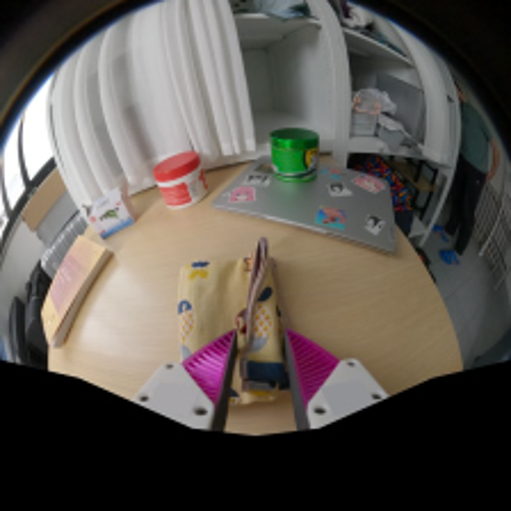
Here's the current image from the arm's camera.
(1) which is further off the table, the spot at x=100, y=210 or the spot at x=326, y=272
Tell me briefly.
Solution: The spot at x=100, y=210 is higher.
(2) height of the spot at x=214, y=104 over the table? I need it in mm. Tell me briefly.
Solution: Its height is 172 mm.
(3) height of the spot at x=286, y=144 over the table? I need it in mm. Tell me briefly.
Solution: Its height is 90 mm.
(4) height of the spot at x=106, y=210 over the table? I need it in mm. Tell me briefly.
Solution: Its height is 57 mm.
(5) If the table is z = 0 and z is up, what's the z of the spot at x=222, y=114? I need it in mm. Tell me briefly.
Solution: It's 146 mm up.
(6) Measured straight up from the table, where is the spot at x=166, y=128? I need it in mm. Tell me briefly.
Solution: Its height is 146 mm.
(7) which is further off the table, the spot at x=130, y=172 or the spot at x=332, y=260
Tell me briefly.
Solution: The spot at x=130, y=172 is higher.
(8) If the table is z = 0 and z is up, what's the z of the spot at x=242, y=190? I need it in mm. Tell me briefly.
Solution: Its height is 16 mm.
